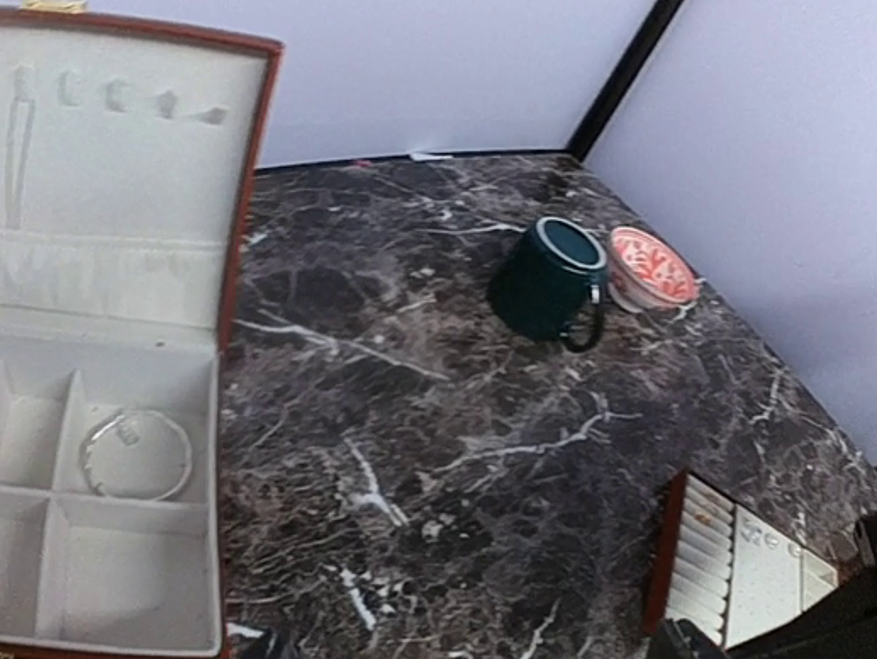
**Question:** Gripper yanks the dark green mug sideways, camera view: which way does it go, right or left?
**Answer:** left

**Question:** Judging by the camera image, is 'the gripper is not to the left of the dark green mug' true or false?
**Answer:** false

